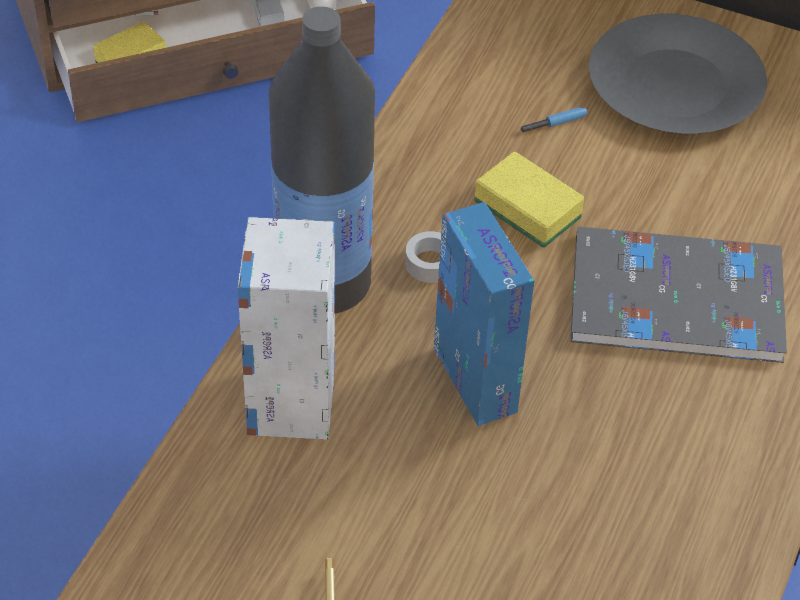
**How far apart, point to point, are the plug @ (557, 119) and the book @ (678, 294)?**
approximately 25 cm

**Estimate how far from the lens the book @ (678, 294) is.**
approximately 161 cm

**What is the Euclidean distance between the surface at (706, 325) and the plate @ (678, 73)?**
approximately 35 cm

